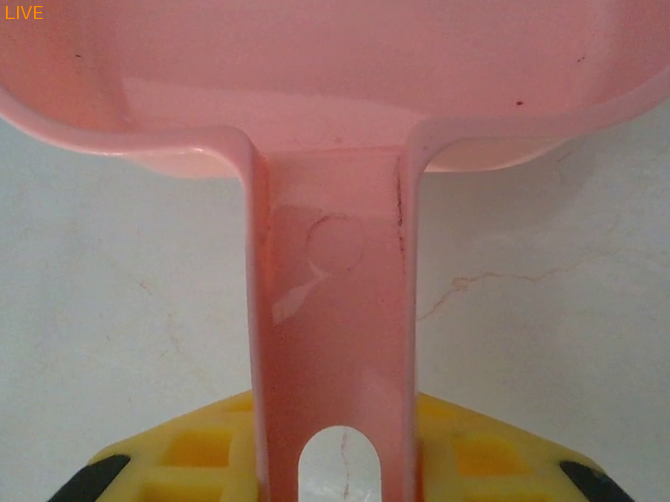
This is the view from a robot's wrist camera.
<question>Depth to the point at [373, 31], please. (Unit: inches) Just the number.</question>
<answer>4.2</answer>
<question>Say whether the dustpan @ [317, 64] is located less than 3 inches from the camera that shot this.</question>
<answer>no</answer>
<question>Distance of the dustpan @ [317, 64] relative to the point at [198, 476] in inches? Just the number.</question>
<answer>3.5</answer>
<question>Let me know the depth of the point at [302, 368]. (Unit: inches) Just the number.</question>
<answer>2.7</answer>
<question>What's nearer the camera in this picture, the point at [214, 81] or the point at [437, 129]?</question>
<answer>point at [437, 129]</answer>
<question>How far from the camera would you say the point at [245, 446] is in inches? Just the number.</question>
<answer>2.6</answer>
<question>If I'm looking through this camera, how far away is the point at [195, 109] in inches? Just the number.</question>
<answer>4.1</answer>
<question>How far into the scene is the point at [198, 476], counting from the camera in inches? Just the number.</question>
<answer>2.3</answer>
